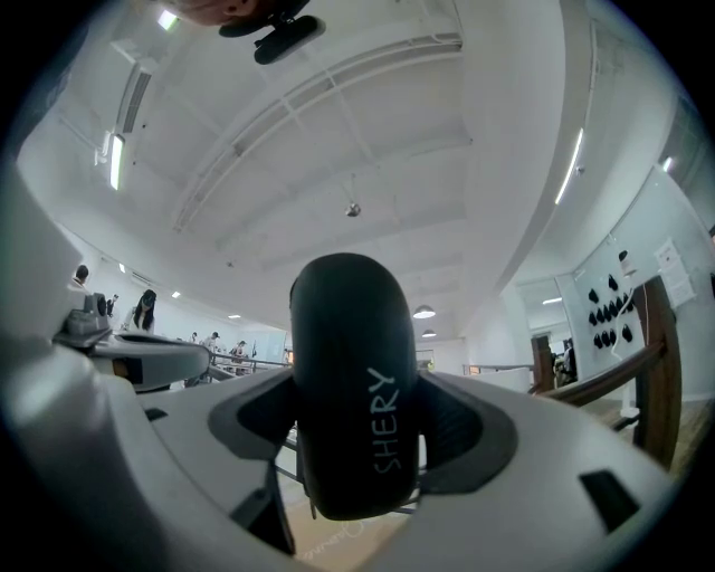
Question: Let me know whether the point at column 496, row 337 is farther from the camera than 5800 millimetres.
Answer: no

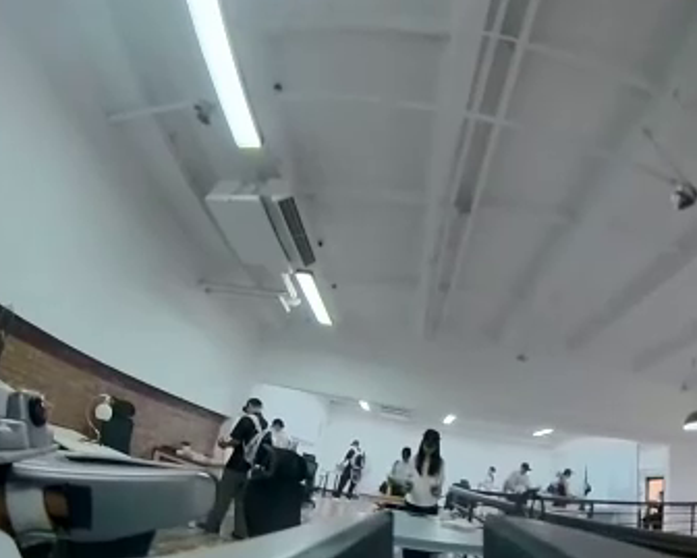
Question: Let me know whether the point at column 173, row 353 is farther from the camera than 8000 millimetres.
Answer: no

